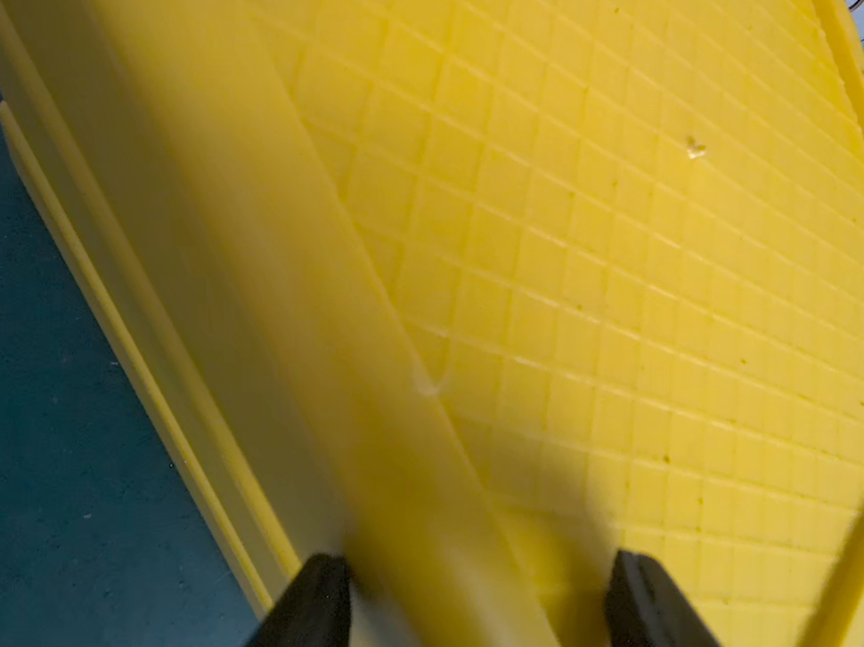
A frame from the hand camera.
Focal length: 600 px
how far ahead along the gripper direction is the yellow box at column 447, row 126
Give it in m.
I'd say 0.028 meters.
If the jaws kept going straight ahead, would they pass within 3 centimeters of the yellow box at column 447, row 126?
Nope.
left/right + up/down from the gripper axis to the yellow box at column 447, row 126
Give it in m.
The gripper should go 0.006 meters left and 0.063 meters up.
